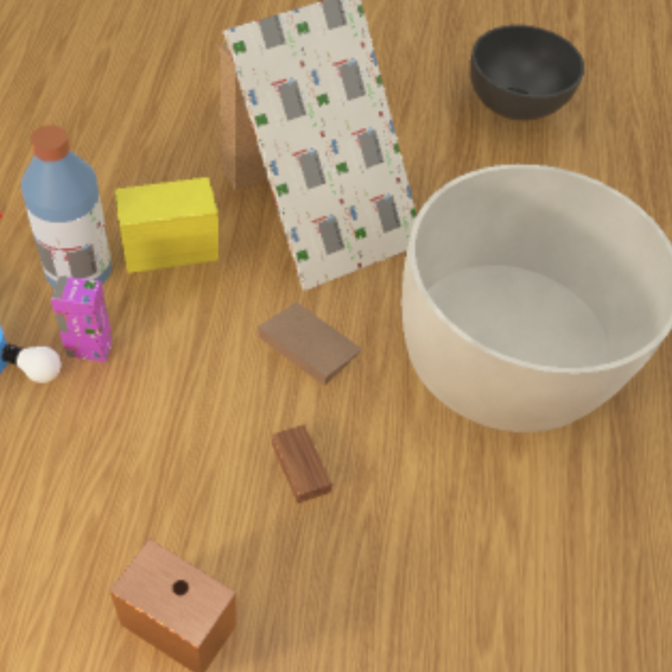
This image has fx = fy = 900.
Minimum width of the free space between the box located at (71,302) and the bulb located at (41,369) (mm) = 10
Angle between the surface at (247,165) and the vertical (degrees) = 0
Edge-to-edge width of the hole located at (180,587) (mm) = 12
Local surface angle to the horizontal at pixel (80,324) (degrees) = 90
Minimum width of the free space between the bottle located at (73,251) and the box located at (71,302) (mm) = 48
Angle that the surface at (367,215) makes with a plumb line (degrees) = 44
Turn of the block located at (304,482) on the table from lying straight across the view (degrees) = 67
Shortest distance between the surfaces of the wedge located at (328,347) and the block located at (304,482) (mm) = 54
